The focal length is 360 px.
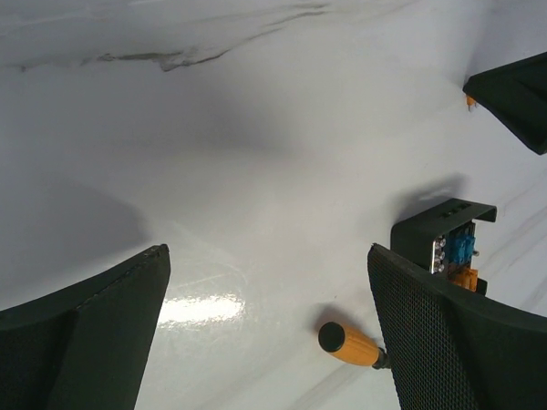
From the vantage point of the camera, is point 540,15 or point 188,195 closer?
point 188,195

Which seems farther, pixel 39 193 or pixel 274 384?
pixel 274 384

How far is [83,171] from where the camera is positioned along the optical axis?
13.7cm

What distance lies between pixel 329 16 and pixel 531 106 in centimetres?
14.8

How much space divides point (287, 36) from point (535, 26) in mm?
272

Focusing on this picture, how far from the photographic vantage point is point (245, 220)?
185mm

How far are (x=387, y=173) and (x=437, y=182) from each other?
64mm

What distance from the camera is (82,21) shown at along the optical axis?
0.413 ft

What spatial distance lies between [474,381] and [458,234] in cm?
21.6

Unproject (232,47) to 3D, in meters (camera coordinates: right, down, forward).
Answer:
(-0.019, -0.071, 0.160)

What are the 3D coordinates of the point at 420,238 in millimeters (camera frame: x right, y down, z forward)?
(100, 23, 244)

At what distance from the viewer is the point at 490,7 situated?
26.8 cm

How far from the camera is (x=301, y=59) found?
182 millimetres

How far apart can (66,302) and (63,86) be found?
0.083 metres

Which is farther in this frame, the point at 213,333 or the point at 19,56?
the point at 213,333

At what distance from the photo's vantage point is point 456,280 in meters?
0.275

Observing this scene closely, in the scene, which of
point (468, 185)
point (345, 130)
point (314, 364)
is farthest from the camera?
point (468, 185)

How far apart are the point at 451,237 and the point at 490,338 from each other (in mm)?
214

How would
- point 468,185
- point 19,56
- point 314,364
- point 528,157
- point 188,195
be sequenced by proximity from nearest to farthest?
point 19,56 < point 188,195 < point 314,364 < point 468,185 < point 528,157

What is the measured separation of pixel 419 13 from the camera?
0.225 metres

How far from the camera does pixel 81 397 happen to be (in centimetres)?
8.2

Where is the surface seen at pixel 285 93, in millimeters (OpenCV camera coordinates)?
(6, -57, 181)

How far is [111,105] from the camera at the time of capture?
0.137m
